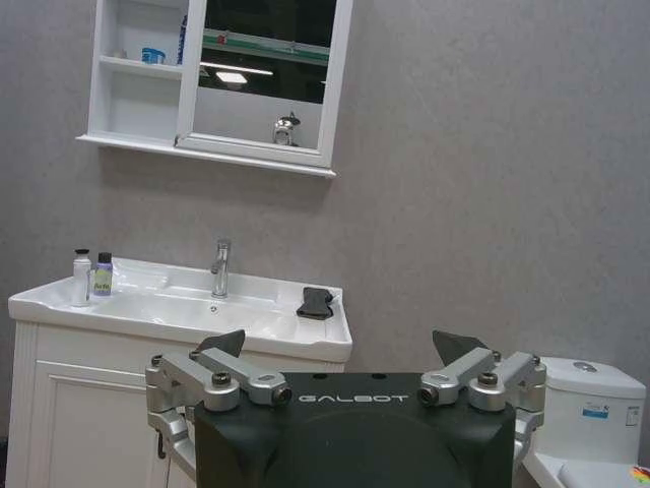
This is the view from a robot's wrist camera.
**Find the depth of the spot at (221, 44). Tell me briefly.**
Roughly 120 centimetres.

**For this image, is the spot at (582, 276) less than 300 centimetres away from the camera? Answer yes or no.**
yes

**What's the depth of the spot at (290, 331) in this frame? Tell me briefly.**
Approximately 110 centimetres.

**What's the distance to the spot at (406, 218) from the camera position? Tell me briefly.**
133 centimetres.

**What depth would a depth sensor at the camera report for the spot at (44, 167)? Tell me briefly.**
Approximately 132 centimetres.

